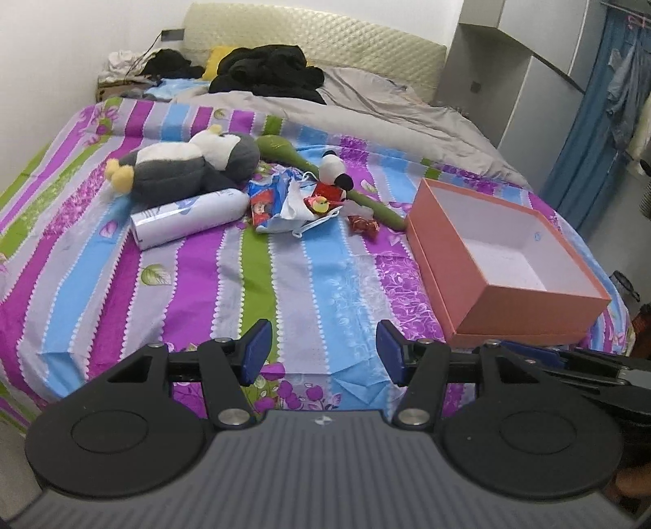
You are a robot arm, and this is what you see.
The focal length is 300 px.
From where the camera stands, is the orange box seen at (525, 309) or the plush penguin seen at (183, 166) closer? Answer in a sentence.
Of the orange box seen at (525, 309) and the plush penguin seen at (183, 166), the lower depth value goes to the orange box.
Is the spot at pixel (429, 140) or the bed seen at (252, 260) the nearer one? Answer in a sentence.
Between the spot at pixel (429, 140) and the bed seen at (252, 260), the one more in the foreground is the bed seen at (252, 260).
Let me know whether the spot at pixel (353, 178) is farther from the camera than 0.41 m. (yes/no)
yes
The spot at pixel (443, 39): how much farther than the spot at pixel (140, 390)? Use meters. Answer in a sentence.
With the spot at pixel (140, 390) set to zero depth, the spot at pixel (443, 39) sits at 1.680 m.
